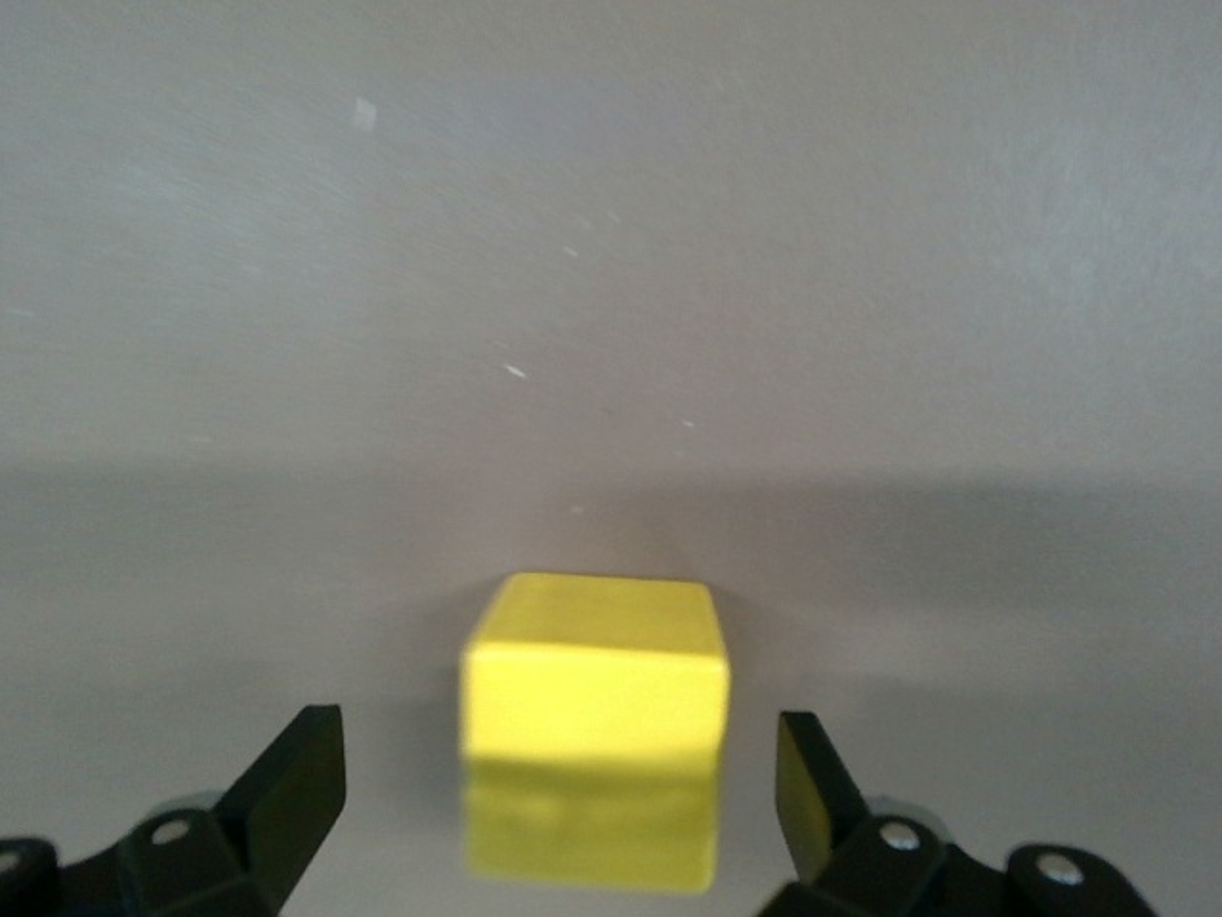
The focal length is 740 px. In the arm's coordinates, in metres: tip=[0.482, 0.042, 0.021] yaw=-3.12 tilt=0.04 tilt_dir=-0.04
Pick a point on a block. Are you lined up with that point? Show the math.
Block: pixel (594, 690)
Where the gripper would land: (567, 730)
Error right in the picture ≈ 0.008 m
Error up in the picture ≈ 0.021 m
Picture right, in the arm's axes = (cos(yaw), sin(yaw)) = (cos(-3.12), sin(-3.12)) = (-1.000, -0.022)
Picture up, in the arm's axes = (-sin(yaw), cos(yaw)) = (0.022, -1.000)
Move = error right * picture right + error up * picture up = 0.008 * (-1.000, -0.022) + 0.021 * (0.022, -1.000) = (-0.008, -0.021) m
New position = tip + move = (0.482, 0.042) + (-0.008, -0.021) = (0.474, 0.021) m
Length of the move = sqrt((-0.008)^2 + (-0.021)^2) = 0.022 m
Lined up (within 0.02 m)? 0.022 >= 0.02, so no
